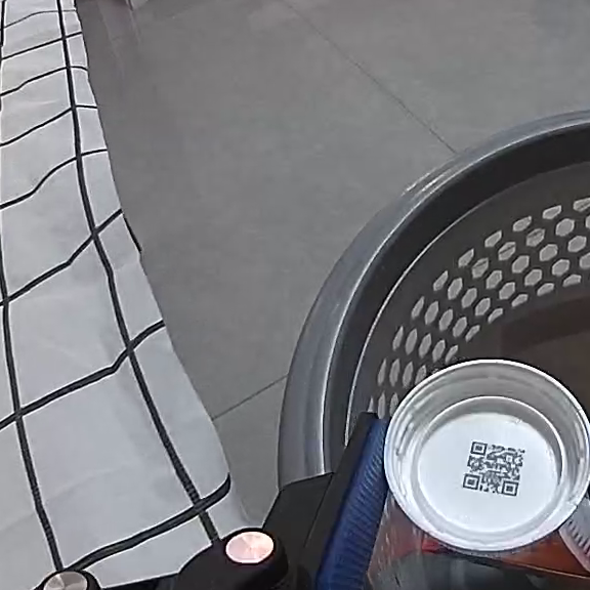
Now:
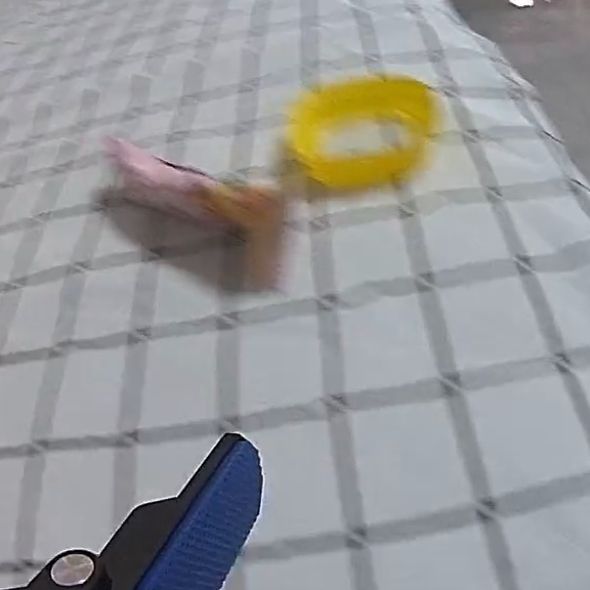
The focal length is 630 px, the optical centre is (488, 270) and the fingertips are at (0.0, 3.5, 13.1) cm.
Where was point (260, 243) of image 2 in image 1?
out of view
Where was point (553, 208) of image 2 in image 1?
[42, 140]
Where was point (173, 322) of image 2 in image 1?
out of view
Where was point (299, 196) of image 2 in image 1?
out of view
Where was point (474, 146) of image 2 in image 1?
[1, 107]
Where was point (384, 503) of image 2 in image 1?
out of view
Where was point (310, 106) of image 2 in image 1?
out of view
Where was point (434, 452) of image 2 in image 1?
out of view
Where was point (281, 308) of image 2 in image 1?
out of view
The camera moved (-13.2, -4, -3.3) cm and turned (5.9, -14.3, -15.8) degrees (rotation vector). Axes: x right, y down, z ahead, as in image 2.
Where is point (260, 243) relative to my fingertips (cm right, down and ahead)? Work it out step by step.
Match in image 1: out of view, so can't triangulate
Depth ≈ 22.8 cm
Right of the camera ≈ -8.7 cm
Down from the camera ≈ -1.0 cm
Offset = (right, down, depth) − fingertips = (-8.7, -1.0, 22.8) − (0.0, 3.5, 13.1) = (-8.7, -4.5, 9.7) cm
Between the fingers? no
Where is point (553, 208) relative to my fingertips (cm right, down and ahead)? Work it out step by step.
Match in image 1: (42, 140)
Lens distortion: too large to triangulate
Depth ≈ 27.3 cm
Right of the camera = (x − centre x) × depth / focal length = (553 − 488) × 27.3 / 630 = 2.8 cm
Down from the camera = (y − centre y) × depth / focal length = (208 − 270) × 27.3 / 630 = -2.7 cm
Offset = (right, down, depth) − fingertips = (2.8, -2.7, 27.3) − (0.0, 3.5, 13.1) = (2.8, -6.2, 14.2) cm
Between the fingers? no
